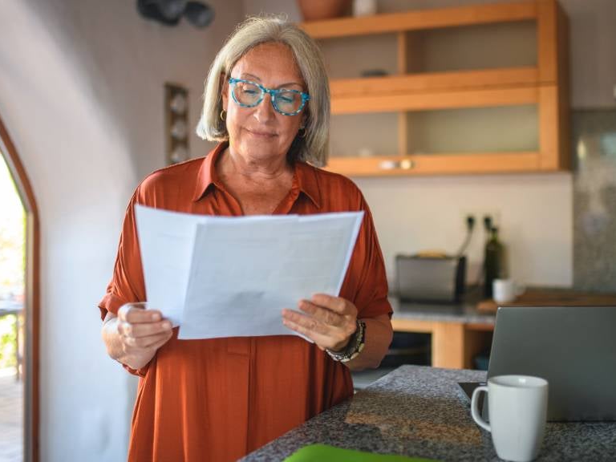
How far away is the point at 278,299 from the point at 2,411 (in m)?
1.99

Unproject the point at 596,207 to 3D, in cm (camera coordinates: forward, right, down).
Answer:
(311, 123, -10)

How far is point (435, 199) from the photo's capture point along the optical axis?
3400 millimetres

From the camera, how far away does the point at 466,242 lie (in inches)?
132

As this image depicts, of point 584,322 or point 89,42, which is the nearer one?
point 584,322

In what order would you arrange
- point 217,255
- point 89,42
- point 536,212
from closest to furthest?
point 217,255, point 89,42, point 536,212

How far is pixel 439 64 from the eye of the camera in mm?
3148

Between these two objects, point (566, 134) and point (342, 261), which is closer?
point (342, 261)

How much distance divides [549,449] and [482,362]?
69.5 inches

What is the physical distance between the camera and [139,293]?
1.36 meters

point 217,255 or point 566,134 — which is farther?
point 566,134

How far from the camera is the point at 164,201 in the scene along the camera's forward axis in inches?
55.0

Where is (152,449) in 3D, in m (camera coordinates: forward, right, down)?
(1.33, -0.28, 0.39)

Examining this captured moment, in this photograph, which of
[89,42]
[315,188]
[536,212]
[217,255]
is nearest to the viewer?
[217,255]

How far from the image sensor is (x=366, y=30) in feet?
10.5

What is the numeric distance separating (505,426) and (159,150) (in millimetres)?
2385

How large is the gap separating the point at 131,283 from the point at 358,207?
465 millimetres

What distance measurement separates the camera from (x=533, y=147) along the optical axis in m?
2.95

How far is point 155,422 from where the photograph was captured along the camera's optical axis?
4.32ft

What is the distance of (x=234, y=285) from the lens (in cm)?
104

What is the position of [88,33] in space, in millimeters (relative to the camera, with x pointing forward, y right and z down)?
(2713, -797, -719)

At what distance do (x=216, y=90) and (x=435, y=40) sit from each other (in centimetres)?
186

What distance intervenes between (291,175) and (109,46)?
5.28 ft
